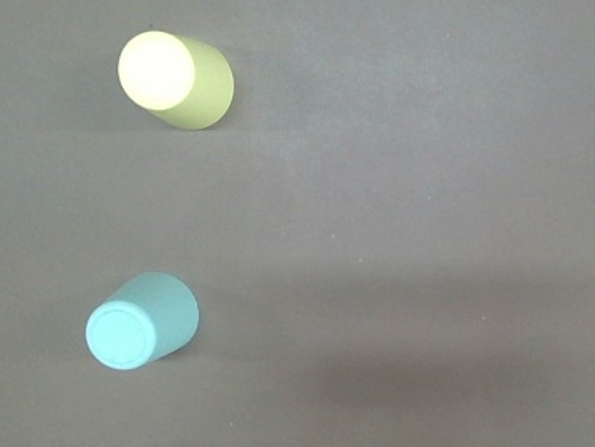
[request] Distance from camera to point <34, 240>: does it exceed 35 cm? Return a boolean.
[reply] True
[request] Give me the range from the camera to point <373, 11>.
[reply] 53.0 cm.
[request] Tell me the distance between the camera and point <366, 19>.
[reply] 53.2 cm.
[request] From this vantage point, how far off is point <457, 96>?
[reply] 52.5 cm.
